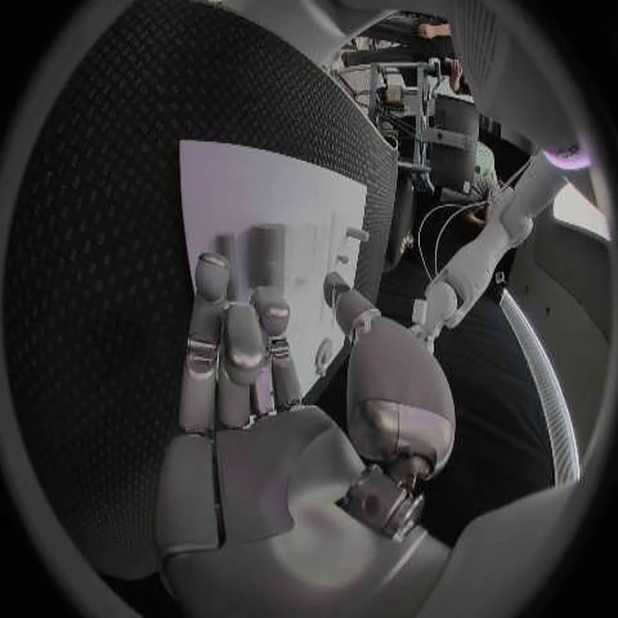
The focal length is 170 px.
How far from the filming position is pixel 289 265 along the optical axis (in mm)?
218

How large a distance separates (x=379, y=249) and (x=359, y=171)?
0.302 m

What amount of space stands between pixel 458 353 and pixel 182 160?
1.699 meters

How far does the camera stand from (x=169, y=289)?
117 millimetres

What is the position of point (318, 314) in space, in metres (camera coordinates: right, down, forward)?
(0.027, 0.010, 0.325)

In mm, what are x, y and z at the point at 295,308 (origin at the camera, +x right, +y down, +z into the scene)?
(-13, 0, 258)

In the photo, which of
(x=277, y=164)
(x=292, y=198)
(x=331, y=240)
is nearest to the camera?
(x=277, y=164)

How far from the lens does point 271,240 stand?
0.600ft

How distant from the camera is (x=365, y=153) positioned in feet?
1.013

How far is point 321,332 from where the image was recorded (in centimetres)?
35.7

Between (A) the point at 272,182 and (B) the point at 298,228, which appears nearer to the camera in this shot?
(A) the point at 272,182

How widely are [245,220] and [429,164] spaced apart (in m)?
1.330

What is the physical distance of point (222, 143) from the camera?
10.7 cm

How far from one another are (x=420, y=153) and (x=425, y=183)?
16.5 centimetres

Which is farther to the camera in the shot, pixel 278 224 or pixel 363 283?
pixel 363 283

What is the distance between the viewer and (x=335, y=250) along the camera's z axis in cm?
30.3

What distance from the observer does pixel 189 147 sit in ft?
0.293

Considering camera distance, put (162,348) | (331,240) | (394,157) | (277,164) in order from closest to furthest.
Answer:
1. (162,348)
2. (277,164)
3. (331,240)
4. (394,157)

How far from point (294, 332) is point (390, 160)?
55.0 centimetres

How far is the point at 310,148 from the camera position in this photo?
0.189 meters

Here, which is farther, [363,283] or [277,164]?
[363,283]

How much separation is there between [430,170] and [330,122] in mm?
1105

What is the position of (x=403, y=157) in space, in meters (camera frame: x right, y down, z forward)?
(0.677, -0.826, 0.894)
